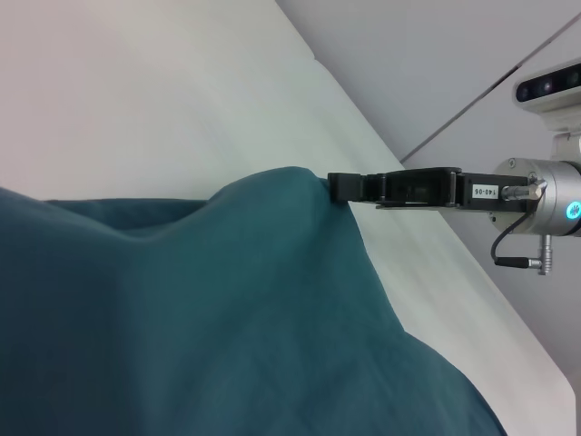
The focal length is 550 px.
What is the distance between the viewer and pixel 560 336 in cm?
77.9

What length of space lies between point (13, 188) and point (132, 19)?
0.252 m

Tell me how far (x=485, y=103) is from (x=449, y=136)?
0.214ft

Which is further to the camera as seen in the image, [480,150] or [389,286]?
[480,150]

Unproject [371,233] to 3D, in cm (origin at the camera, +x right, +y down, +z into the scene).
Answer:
(8.5, 1.1, 53.9)

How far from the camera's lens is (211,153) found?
15.71 inches

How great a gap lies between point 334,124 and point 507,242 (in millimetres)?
313

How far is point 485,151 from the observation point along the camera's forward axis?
0.794 m

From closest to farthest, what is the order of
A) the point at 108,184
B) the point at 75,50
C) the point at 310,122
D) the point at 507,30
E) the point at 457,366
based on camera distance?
the point at 108,184
the point at 75,50
the point at 457,366
the point at 310,122
the point at 507,30

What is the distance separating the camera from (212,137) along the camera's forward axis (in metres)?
0.417

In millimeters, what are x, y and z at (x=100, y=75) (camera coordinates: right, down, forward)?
(-117, -93, 355)

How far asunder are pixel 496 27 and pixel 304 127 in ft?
1.185

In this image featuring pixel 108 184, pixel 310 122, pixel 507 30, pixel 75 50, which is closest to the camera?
pixel 108 184

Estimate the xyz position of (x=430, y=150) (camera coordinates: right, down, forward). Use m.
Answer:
(0.218, -0.107, 0.827)

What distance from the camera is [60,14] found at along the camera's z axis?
0.366 m

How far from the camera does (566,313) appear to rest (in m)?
0.771

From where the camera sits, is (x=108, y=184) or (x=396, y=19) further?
(x=396, y=19)

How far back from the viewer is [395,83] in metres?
0.841

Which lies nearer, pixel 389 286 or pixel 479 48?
pixel 389 286

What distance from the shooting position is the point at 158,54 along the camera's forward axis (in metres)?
0.440

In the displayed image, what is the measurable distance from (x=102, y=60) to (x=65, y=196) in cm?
14.4

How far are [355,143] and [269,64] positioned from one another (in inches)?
5.80

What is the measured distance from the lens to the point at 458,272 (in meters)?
0.678
